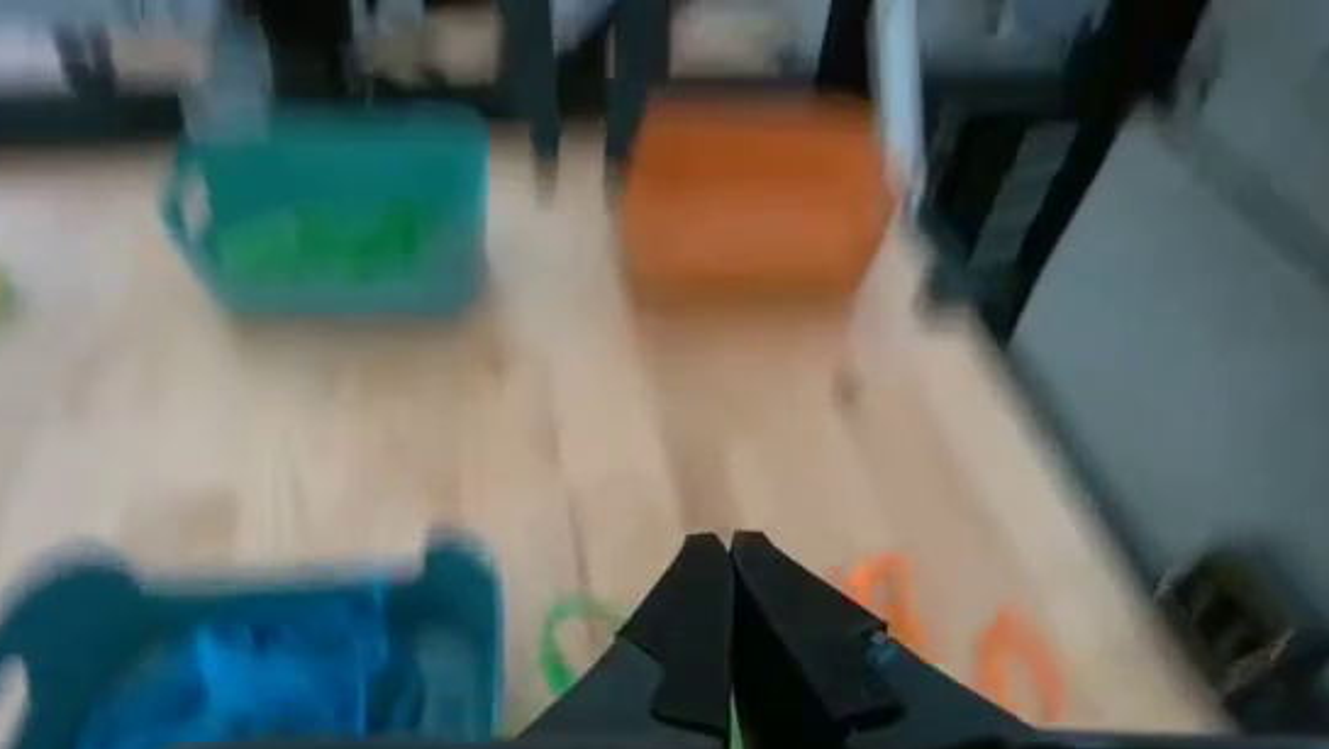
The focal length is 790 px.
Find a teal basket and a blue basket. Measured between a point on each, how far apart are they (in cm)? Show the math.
Teal basket: pixel (323, 203), depth ≈ 45.3 cm
Blue basket: pixel (91, 618), depth ≈ 26.1 cm
Difference across the image ≈ 19.7 cm
Depth difference = 45.3 - 26.1 = 19.2 cm
Straight-line distance = √(difference across the image² + depth difference²) = √(19.7² + 19.2²) = 27.5 cm
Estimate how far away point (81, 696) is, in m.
0.263
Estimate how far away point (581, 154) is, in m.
0.539
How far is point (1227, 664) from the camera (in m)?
0.290
